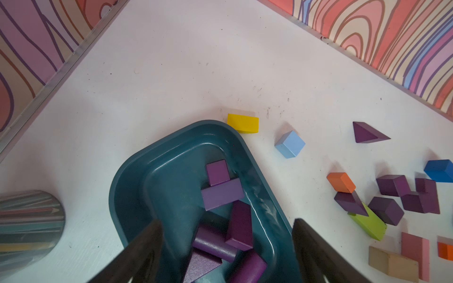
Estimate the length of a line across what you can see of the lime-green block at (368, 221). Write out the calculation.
Actual size ≈ 3.3 cm
Edges: (362, 228), (375, 214)
Size in the image = sqrt((375 - 362)^2 + (228 - 214)^2) = 19 px
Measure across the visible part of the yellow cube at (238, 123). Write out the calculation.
Actual size ≈ 5.3 cm
Edges: (227, 122), (258, 126)
Size in the image = sqrt((258 - 227)^2 + (126 - 122)^2) = 31 px
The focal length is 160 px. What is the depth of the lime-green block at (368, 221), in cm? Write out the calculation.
Distance from the camera = focal length * actual size / size in the image = 160 * 3.3 / 19 = 27.8 cm
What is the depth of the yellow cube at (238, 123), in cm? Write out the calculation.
Distance from the camera = focal length * actual size / size in the image = 160 * 5.3 / 31 = 27.4 cm
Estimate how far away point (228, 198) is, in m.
0.235
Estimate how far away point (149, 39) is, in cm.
27.6
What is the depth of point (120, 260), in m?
0.064
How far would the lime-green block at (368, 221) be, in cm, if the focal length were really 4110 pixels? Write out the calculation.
Distance from the camera = focal length * actual size / size in the image = 4110 * 3.3 / 19 = 713.8 cm
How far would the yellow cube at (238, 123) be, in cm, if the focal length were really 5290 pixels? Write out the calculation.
Distance from the camera = focal length * actual size / size in the image = 5290 * 5.3 / 31 = 904.4 cm
